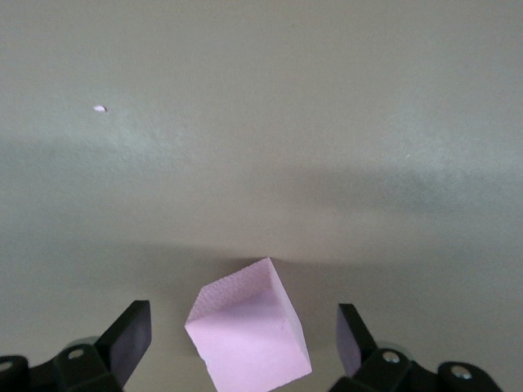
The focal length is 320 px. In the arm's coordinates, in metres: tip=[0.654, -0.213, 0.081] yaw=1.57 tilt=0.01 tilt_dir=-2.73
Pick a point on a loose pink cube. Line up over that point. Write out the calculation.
Loose pink cube: pixel (249, 327)
Spot straight below the gripper: (247, 299)
Offset right in the picture ~ 0.001 m
Offset up in the picture ~ -0.018 m
Picture right, in the arm's axes = (cos(yaw), sin(yaw)) = (cos(1.57), sin(1.57)) = (0.001, 1.000)
Picture up, in the arm's axes = (-sin(yaw), cos(yaw)) = (-1.000, 0.001)
Move = offset right * picture right + offset up * picture up = 0.001 * (0.001, 1.000) + (-0.018) * (-1.000, 0.001) = (0.018, 0.001) m
Goal = tip + move = (0.654, -0.213) + (0.018, 0.001) = (0.672, -0.212) m
Length of the move = sqrt(0.018**2 + 0.001**2) = 0.018 m
Lined up before the move (within 0.02 m)? 0.018 < 0.02, so yes
